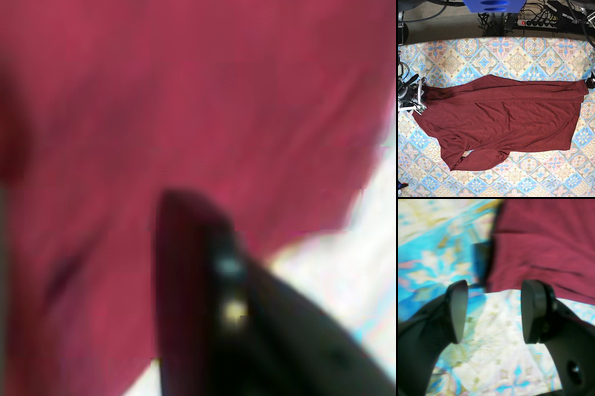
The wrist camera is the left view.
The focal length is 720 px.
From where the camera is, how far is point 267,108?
194mm

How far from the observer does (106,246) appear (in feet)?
0.573

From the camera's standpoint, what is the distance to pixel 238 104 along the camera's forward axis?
189mm

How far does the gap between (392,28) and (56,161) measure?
0.331 feet

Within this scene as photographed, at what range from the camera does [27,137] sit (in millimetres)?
160

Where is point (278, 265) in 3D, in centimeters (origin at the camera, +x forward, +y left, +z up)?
(20.1, -2.0, -1.9)

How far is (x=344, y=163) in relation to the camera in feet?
0.686

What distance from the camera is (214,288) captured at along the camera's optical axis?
0.292ft

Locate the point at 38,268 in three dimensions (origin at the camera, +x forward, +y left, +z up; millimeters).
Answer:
(166, 38, -16)

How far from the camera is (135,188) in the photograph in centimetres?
17.7

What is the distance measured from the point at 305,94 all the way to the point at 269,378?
0.129 m

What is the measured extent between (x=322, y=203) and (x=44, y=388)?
0.091 meters

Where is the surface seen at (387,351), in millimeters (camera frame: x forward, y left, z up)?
(228, -56, -47)

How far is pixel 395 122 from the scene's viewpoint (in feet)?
0.712

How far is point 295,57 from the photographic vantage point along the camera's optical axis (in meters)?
0.196
